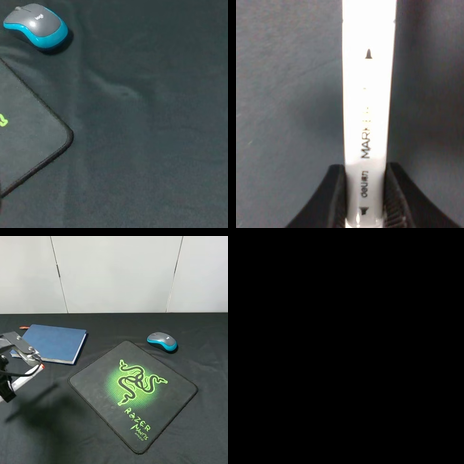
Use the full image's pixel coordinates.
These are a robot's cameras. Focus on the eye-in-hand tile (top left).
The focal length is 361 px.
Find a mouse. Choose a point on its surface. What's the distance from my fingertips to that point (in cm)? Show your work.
Where the fingertips would meet: at (137, 178), depth ≈ 12.0 cm
Mouse: at (35, 25), depth ≈ 46.4 cm
Ahead = object depth - fingertip depth = 46.4 - 12.0 = 34.4 cm
Right of the fingertips ≈ -11.7 cm
Down from the fingertips ≈ -10.7 cm
Straight-line distance = √(ahead² + right² + down²) = √(34.4² + (-11.7)² + (-10.7)²) = 37.9 cm
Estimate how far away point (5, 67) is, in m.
0.471
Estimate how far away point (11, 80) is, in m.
0.456
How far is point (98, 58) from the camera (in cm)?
47.9
